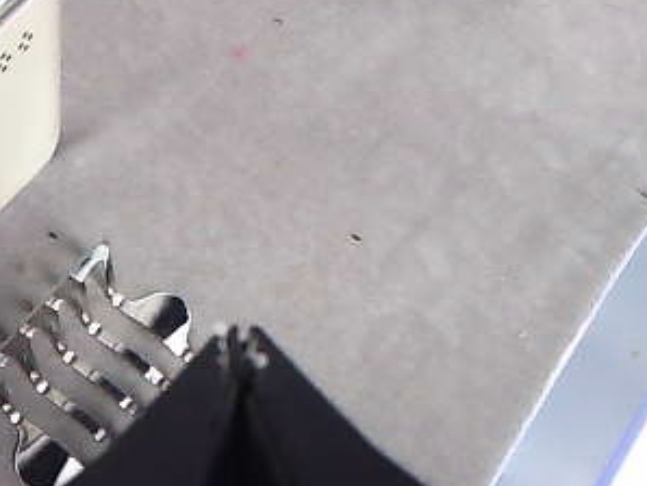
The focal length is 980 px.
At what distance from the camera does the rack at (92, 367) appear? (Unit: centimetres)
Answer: 49.3cm.
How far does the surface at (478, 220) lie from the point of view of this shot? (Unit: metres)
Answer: Roughly 0.576m.
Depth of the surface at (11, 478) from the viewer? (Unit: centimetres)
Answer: Somewhere near 46.6cm.
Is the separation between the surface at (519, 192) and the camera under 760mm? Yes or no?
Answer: yes
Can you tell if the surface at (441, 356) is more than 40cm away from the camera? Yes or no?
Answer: yes
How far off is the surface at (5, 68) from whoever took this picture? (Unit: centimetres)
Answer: Approximately 39.1cm.
